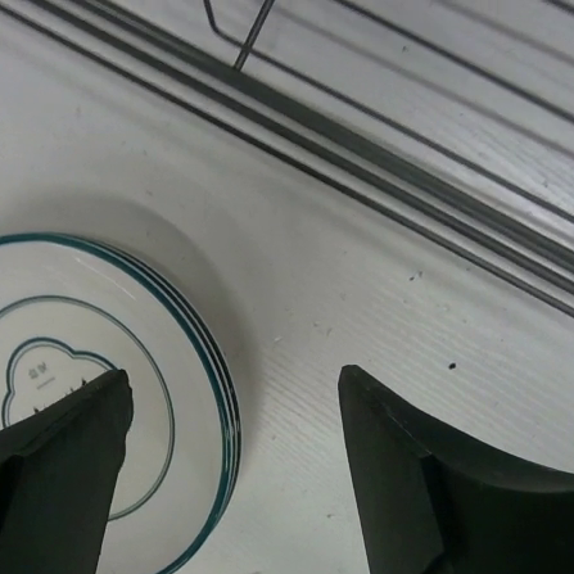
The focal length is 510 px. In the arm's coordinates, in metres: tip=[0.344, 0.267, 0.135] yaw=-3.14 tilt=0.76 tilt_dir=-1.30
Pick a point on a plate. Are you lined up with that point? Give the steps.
Plate: pixel (27, 315)
Where the gripper would land, going straight down: (295, 319)
Offset right in the image ~ -0.148 m
Offset up in the image ~ -0.001 m
Image right, in the arm's axes = (cos(yaw), sin(yaw)) = (cos(-3.14), sin(-3.14)) = (-1.000, -0.002)
Image up, in the arm's axes = (-sin(yaw), cos(yaw)) = (0.002, -1.000)
Move = offset right * image right + offset up * image up = -0.148 * (-1.000, -0.002) + (-0.001) * (0.002, -1.000) = (0.148, 0.001) m
Target = tip + move = (0.344, 0.267) + (0.148, 0.001) = (0.492, 0.268) m
Distance to move = sqrt(0.148**2 + 0.001**2) = 0.148 m
Lined up (within 0.02 m)? 0.148 >= 0.02, so no
